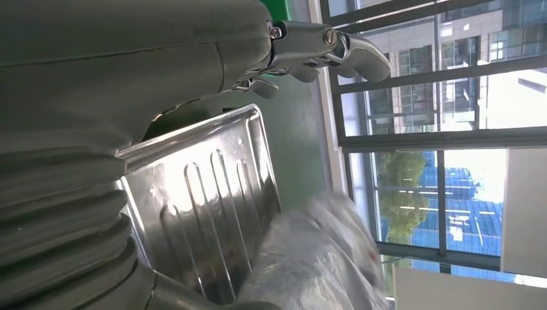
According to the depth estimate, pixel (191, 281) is 0.28 metres from the camera.
